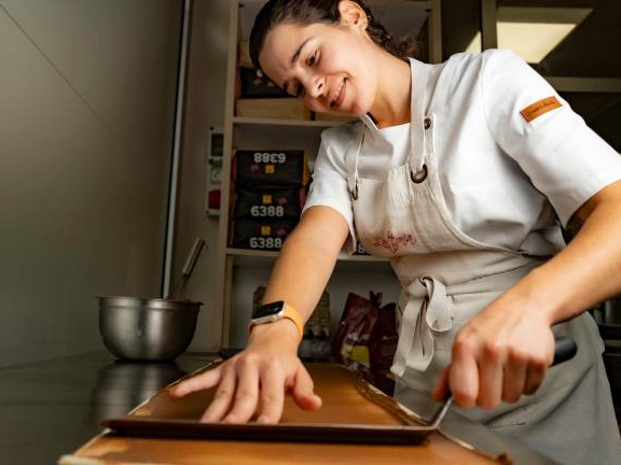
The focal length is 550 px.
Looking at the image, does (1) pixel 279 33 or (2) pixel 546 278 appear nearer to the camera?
(2) pixel 546 278

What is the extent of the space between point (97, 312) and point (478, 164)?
4.08 ft

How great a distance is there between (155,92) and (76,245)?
0.95 meters

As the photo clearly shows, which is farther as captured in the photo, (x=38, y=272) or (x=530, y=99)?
(x=38, y=272)

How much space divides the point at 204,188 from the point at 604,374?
1876 mm

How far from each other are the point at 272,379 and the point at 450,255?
50cm

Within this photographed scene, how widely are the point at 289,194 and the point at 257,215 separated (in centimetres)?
14

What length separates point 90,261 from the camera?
1.57m

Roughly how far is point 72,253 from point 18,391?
754 mm

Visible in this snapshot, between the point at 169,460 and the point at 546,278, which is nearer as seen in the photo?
the point at 169,460

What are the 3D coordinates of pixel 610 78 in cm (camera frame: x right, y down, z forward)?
(137, -71, 254)

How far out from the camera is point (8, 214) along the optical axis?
1082 millimetres

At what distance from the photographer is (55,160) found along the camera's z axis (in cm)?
130

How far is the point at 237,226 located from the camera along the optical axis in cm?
192

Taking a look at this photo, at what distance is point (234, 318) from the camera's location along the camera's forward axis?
7.40 feet

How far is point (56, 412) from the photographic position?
56cm

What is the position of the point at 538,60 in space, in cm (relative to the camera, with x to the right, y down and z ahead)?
(111, -84, 272)

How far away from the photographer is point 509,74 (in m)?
0.81

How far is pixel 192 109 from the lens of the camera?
2.53 metres

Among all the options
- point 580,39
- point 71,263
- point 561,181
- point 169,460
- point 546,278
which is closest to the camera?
point 169,460

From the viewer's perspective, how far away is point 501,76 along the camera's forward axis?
817mm

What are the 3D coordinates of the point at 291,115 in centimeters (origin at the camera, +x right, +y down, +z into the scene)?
(-7, -42, 198)

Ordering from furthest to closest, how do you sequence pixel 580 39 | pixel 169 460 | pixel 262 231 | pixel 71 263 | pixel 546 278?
pixel 580 39 > pixel 262 231 > pixel 71 263 > pixel 546 278 > pixel 169 460
